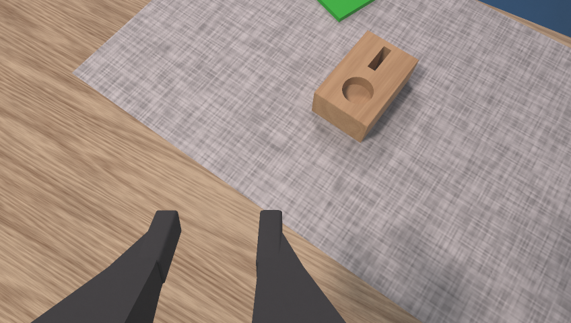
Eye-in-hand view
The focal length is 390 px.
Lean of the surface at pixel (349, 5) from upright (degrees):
90
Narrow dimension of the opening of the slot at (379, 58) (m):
0.01
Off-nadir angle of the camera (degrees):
22
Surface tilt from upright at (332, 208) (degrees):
90
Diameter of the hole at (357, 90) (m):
0.03
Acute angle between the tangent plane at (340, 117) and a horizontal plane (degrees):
90
